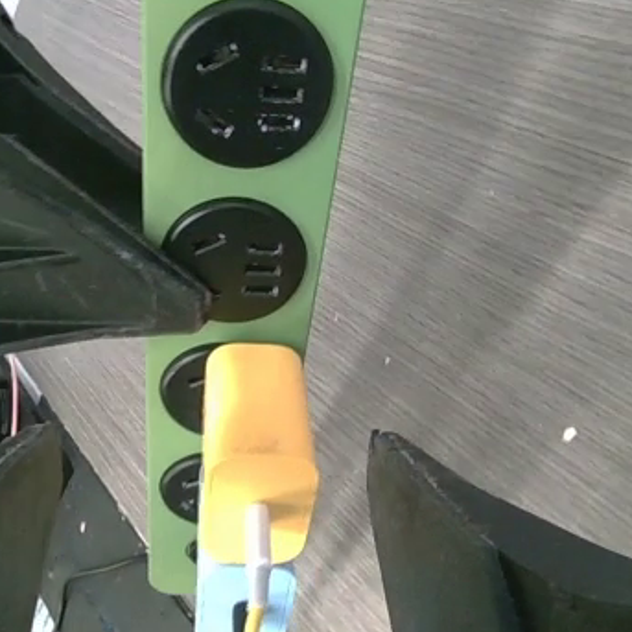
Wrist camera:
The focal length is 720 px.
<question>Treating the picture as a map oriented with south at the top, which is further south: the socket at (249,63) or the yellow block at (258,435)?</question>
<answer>the socket</answer>
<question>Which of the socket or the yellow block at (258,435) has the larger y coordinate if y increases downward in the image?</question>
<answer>the yellow block</answer>
